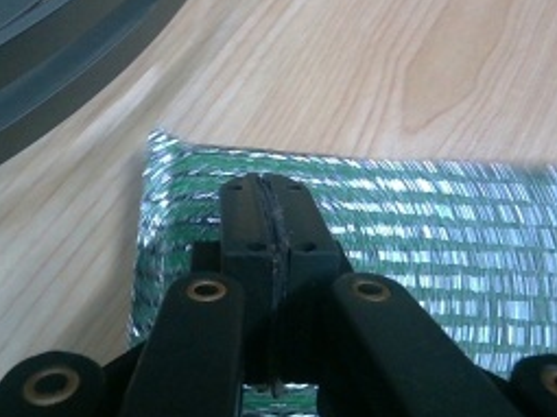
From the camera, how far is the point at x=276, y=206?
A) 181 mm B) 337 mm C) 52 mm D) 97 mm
D) 97 mm
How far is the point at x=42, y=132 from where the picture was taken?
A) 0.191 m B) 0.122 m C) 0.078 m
B) 0.122 m
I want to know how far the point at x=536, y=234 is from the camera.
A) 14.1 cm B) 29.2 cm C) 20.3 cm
A) 14.1 cm
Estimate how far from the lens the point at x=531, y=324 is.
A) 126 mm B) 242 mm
A) 126 mm
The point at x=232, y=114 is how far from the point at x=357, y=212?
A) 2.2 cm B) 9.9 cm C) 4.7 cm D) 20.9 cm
C) 4.7 cm
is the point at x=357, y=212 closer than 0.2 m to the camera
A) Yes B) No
A) Yes
